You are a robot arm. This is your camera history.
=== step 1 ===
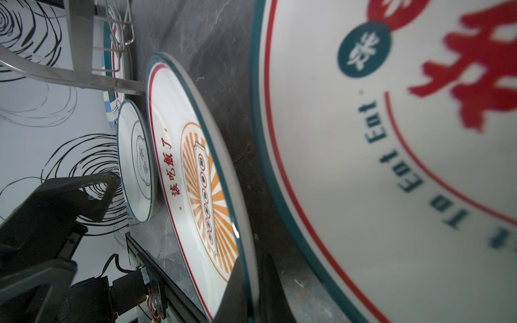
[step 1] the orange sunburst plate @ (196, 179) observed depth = 164mm.
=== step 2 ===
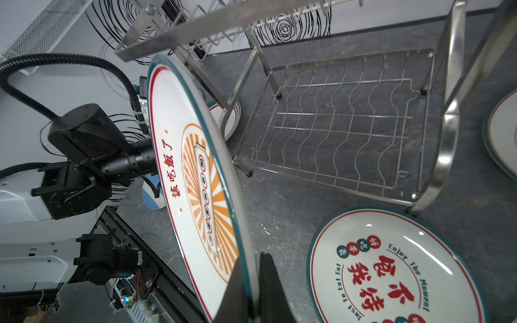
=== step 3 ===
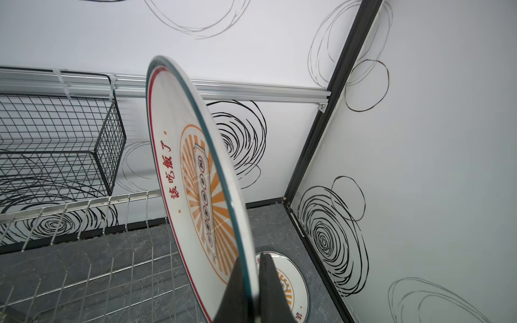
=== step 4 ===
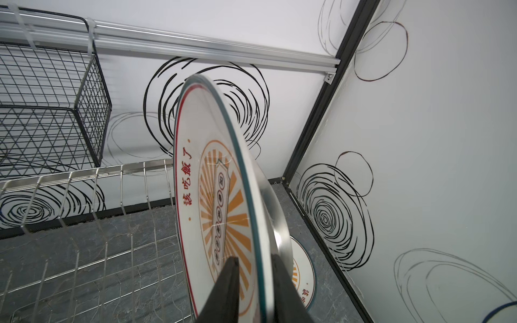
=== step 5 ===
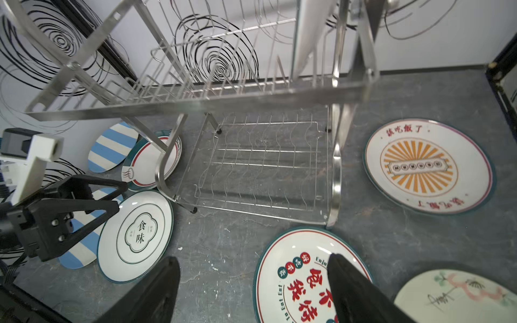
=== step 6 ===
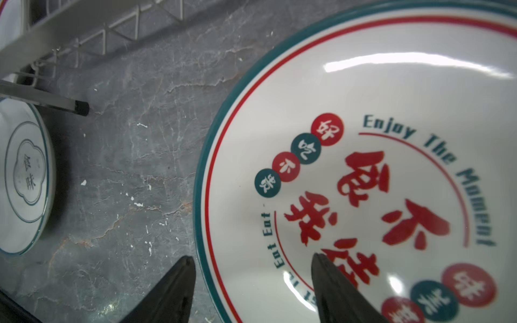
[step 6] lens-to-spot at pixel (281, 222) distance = 121mm.
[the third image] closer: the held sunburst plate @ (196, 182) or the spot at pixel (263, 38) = The held sunburst plate @ (196, 182).
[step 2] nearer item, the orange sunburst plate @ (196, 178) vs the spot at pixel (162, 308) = The orange sunburst plate @ (196, 178).
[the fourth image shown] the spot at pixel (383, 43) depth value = 403mm.
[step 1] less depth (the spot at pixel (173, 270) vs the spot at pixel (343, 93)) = The spot at pixel (343, 93).
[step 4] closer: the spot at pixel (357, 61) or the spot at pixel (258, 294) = The spot at pixel (258, 294).
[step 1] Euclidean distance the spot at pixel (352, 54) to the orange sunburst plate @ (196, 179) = 142mm.
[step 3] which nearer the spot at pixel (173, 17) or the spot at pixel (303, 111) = The spot at pixel (173, 17).
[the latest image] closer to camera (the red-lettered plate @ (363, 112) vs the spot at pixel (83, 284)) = The red-lettered plate @ (363, 112).
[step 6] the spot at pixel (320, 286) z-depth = 83mm.
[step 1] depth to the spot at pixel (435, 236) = 62mm.
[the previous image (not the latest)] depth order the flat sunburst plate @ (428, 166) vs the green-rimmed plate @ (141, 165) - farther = The green-rimmed plate.
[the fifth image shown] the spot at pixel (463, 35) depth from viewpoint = 416mm.
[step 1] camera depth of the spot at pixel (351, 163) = 76mm.
